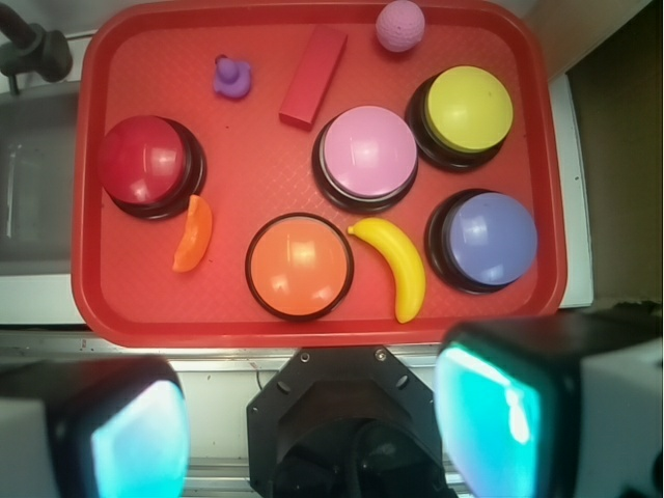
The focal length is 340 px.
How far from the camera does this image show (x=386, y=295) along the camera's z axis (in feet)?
0.932

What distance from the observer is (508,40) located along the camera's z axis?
297mm

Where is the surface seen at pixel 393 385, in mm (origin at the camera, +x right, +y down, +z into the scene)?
(59, 99, 256)

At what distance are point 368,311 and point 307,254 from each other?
76 mm

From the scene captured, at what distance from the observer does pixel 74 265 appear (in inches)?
10.44

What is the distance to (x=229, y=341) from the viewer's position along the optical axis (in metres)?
0.268

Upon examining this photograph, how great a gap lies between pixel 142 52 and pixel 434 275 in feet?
1.053

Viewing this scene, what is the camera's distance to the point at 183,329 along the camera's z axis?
274 mm

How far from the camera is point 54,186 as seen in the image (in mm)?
285

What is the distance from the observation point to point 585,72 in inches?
11.16

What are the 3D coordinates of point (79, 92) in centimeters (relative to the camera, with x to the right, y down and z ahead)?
(-21.2, -14.5, 28.9)

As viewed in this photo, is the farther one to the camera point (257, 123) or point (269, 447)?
point (257, 123)

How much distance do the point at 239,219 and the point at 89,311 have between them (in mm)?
140

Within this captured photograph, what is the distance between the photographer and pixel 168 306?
0.282m

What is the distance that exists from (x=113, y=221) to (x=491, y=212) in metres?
0.304

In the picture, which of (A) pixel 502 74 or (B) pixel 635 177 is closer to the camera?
(B) pixel 635 177

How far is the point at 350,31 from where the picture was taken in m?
0.296

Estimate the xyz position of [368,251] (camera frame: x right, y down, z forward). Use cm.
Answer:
(4.4, -0.2, 28.5)

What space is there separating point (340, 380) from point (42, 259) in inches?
10.73

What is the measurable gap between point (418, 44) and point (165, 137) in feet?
0.765
